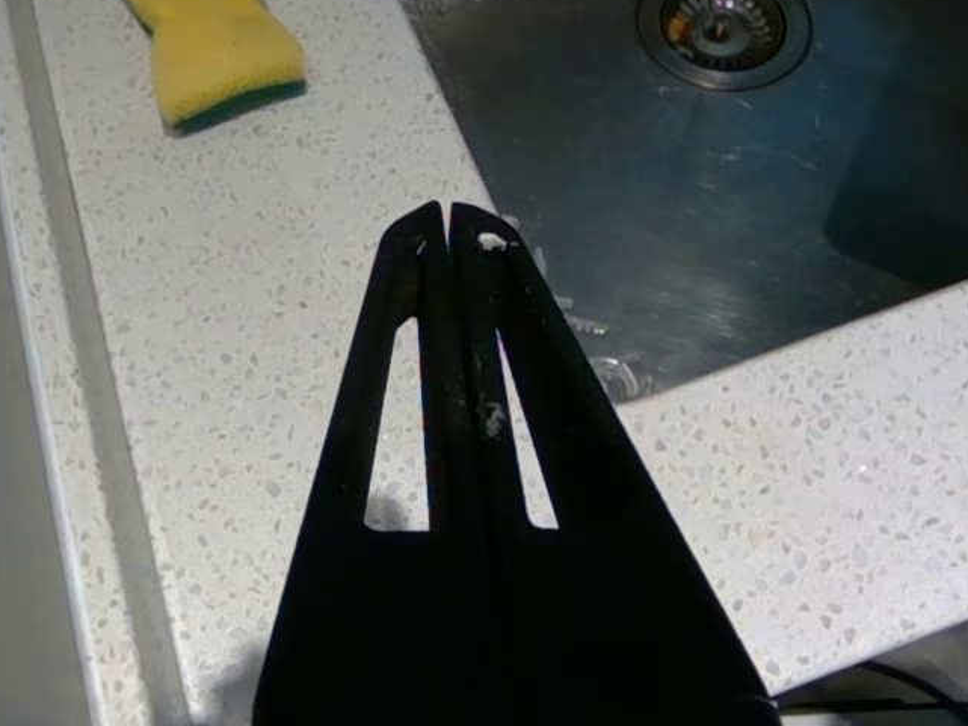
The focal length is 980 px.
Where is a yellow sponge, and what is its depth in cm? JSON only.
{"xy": [230, 61], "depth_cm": 38.7}
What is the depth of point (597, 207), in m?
0.572
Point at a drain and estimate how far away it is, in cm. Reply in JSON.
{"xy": [721, 11], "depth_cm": 62.5}
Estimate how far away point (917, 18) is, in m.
0.613
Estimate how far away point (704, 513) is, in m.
0.314
